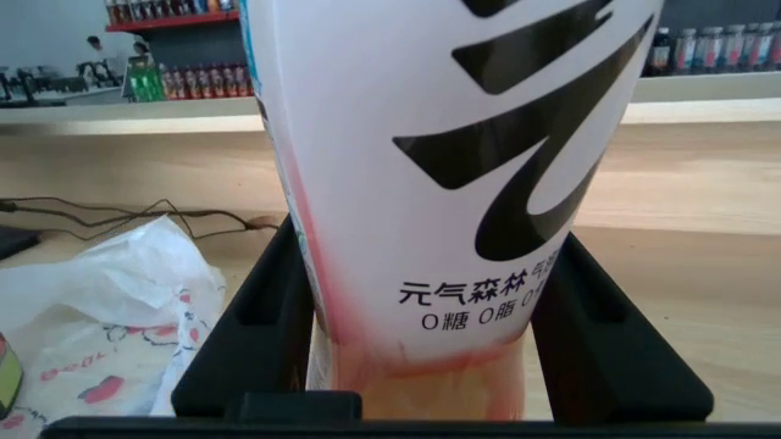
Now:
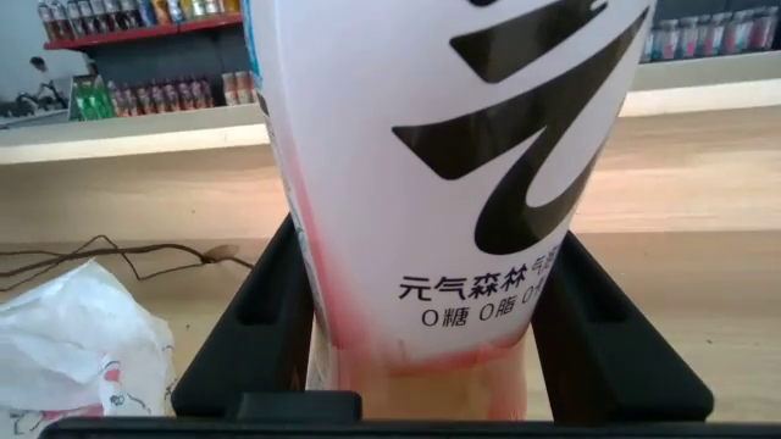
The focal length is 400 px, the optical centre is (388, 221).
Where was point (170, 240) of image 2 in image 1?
[220, 208]
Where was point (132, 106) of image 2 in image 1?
[180, 87]
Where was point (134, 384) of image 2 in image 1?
[200, 309]
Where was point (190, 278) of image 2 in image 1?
[235, 241]
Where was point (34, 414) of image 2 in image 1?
[121, 328]
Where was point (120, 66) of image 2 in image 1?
[170, 49]
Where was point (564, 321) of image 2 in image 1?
on the gripper
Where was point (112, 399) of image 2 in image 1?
[186, 314]
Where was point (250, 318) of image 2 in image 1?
on the gripper
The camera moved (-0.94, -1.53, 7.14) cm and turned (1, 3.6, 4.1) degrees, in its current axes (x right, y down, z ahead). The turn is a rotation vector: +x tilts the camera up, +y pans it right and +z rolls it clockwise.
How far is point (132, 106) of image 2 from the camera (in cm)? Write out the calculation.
Match in image 1: (180, 87)
Lens distortion: small
Corrected for the turn = (180, 87) rotated by (-1, -3.6, -4.1) degrees = (139, 107)
Disparity in x = 139 - 132 = 7 px, too small to triangulate
Estimated depth ≈ 186.4 cm
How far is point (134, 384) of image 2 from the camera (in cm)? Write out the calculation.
Match in image 1: (200, 309)
Lens distortion: small
Corrected for the turn = (200, 309) rotated by (-1, -3.6, -4.1) degrees = (175, 334)
Disparity in y = 334 - 384 = -50 px
Pixels from centre = 334 - 221 = 113 px
Depth = (focal length * move down - pixels from centre * move ahead) / disparity = (400 * (-1.53) - 113 * 7.14) / (-50) = (-612 - 806.82) / (-50) = -1418.82 / (-50) = 28.4 cm
